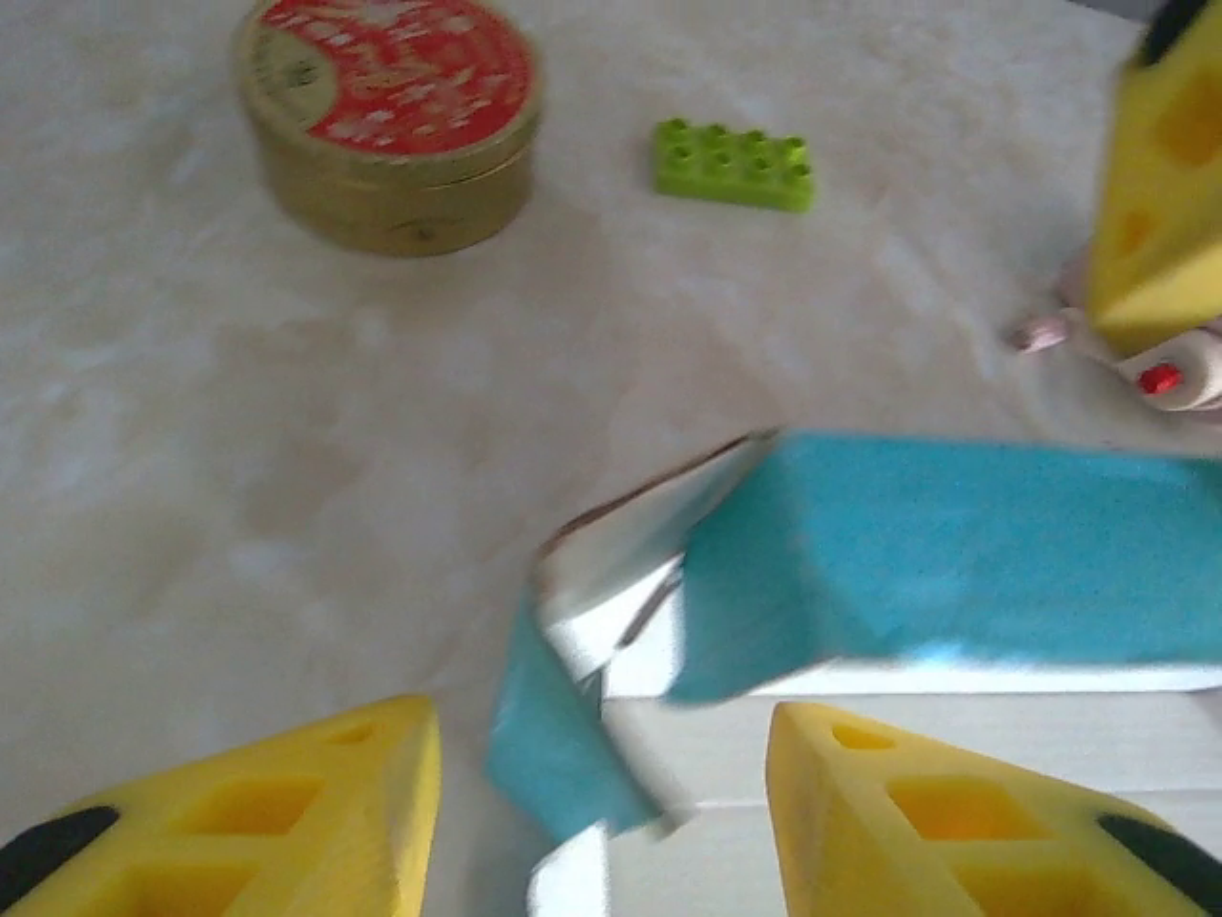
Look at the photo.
Query: The green brick — how long is it, in centimetres?
Result: About 6.3 cm
Query: Please report the distance between the lens and the gold tin. In centimetres, please.
Result: About 23.1 cm
Query: If you measured straight from the green brick at [711, 163] to the gold tin at [392, 109] with a ruler, what would you get, in centimetres?
Result: About 11.9 cm
Query: What distance is the green brick from the camera at, in centimetres?
Result: About 28.4 cm
